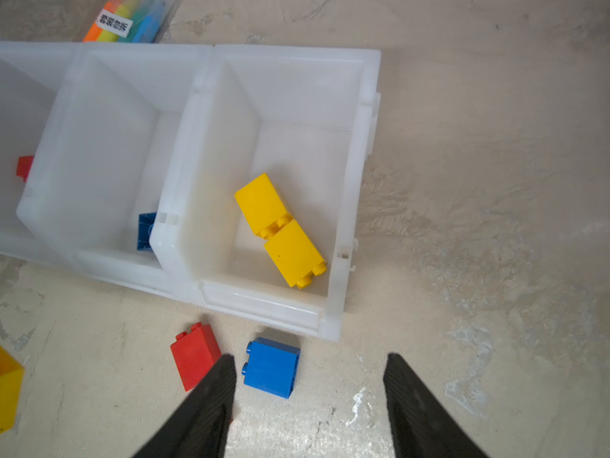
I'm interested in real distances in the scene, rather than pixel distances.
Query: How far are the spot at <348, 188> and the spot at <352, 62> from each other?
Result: 0.079 m.
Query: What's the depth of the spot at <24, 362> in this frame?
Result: 0.271 m.
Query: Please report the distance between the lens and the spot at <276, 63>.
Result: 0.178 m.
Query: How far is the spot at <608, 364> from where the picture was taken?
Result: 0.176 m.
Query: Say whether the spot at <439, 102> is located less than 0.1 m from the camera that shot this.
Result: Nope.
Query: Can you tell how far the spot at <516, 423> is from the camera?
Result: 0.181 m.
